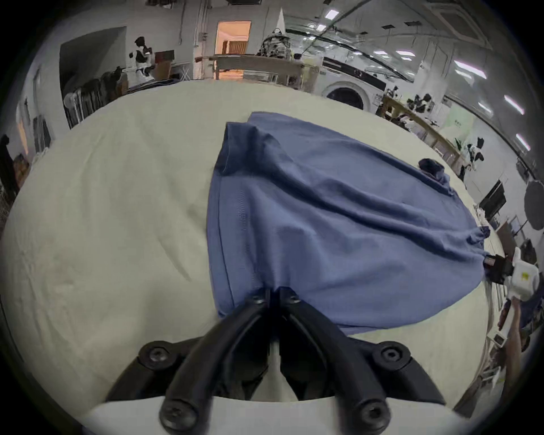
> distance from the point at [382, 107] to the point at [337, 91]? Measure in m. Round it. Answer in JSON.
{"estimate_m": 0.49}
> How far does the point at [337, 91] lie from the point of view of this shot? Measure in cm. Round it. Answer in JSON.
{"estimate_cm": 97}
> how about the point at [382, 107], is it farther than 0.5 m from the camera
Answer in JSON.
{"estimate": true}
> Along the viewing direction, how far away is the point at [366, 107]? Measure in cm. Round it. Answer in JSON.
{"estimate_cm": 102}
